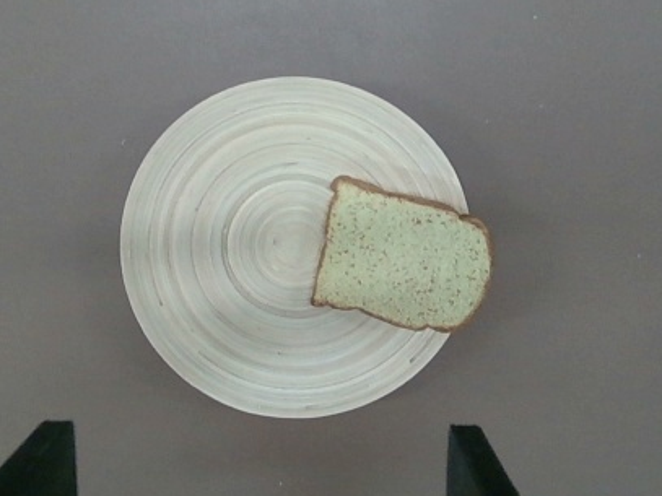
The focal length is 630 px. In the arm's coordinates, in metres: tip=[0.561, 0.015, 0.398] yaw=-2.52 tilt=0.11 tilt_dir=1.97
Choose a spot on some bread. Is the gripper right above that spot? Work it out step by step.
Bread: pixel (405, 261)
Where the gripper would land: (302, 184)
Error right in the image ~ 0.086 m
Error up in the image ~ -0.059 m
Image right, in the arm's axes = (cos(yaw), sin(yaw)) = (cos(-2.52), sin(-2.52)) = (-0.813, -0.582)
Image up, in the arm's axes = (-sin(yaw), cos(yaw)) = (0.582, -0.813)
Move = error right * image right + error up * image up = 0.086 * (-0.813, -0.582) + (-0.059) * (0.582, -0.813) = (-0.104, -0.002) m
Goal = tip + move = (0.561, 0.015) + (-0.104, -0.002) = (0.457, 0.013) m
Distance to move = sqrt((-0.104)**2 + (-0.002)**2) = 0.104 m
Lined up (within 0.02 m)? 0.104 >= 0.02, so no
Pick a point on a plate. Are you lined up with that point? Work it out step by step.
Plate: pixel (228, 195)
Where the gripper would land: (302, 184)
Error right in the image ~ -0.065 m
Error up in the image ~ -0.008 m
Image right, in the arm's axes = (cos(yaw), sin(yaw)) = (cos(-2.52), sin(-2.52)) = (-0.813, -0.582)
Image up, in the arm's axes = (-sin(yaw), cos(yaw)) = (0.582, -0.813)
Move = error right * image right + error up * image up = -0.065 * (-0.813, -0.582) + (-0.008) * (0.582, -0.813) = (0.048, 0.044) m
Goal = tip + move = (0.561, 0.015) + (0.048, 0.044) = (0.609, 0.059) m
Distance to move = sqrt(0.048**2 + 0.044**2) = 0.065 m
Lined up (within 0.02 m)? 0.065 >= 0.02, so no
